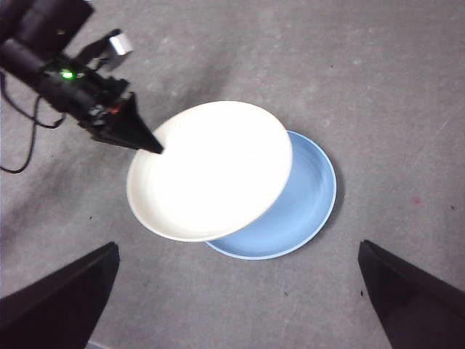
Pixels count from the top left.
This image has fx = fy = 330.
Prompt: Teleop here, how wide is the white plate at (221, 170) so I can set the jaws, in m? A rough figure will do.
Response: Somewhere near 0.19 metres.

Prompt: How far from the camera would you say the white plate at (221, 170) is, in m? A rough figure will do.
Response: Maybe 0.39 metres.

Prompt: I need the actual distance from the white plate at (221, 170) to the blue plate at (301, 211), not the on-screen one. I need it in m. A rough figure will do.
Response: It's about 0.12 metres.

